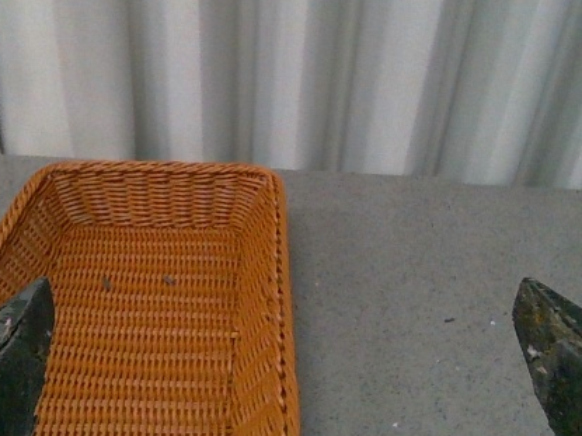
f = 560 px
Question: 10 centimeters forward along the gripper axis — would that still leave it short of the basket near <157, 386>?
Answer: yes

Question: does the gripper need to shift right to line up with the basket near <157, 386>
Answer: no

